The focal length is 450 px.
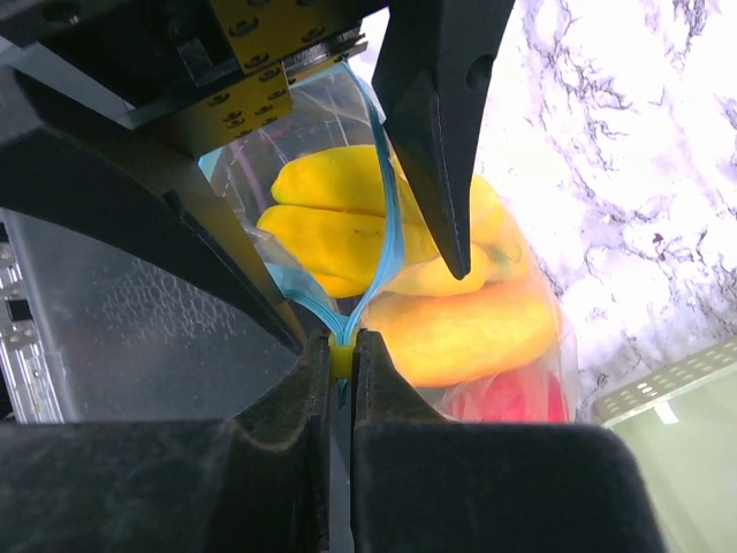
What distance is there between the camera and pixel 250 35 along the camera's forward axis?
9.6 centimetres

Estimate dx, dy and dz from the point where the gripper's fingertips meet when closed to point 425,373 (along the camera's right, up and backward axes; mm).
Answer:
(33, -28, -80)

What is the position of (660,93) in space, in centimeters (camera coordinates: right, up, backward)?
(25.6, 16.5, -39.5)

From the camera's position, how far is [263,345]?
1.708ft

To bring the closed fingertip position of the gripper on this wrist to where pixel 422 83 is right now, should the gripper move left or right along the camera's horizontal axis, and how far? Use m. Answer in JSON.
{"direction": "right", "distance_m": 0.018}

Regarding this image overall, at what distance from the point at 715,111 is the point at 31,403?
2.838 feet

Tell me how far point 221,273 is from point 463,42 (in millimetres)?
82

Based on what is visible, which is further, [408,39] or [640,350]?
[640,350]

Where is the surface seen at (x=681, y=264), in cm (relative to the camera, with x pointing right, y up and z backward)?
(27.4, 1.4, -39.5)

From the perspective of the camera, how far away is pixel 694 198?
15.38 inches

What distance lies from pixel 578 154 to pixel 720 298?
6.90 inches

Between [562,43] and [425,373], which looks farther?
[562,43]

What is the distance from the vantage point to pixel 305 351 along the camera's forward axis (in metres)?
0.115

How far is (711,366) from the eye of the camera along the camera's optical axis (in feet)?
1.123

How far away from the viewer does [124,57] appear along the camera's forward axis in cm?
9.8

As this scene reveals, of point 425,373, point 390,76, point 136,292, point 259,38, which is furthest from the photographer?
point 136,292

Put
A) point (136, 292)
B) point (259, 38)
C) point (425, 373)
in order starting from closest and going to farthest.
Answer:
point (259, 38)
point (425, 373)
point (136, 292)

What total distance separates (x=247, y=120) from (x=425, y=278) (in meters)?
0.116

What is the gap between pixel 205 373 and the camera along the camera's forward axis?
546 mm

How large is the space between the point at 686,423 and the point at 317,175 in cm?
39.6

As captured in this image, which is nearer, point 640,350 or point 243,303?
point 243,303

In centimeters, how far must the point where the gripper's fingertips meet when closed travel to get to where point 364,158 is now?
11.1

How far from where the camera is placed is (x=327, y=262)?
221mm

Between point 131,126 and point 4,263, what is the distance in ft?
2.289

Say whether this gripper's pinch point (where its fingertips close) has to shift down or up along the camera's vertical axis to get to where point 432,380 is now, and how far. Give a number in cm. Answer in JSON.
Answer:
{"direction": "down", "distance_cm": 3.3}

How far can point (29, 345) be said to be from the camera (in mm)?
633

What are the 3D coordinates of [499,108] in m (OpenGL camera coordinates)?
(0.123, 0.166, -0.436)
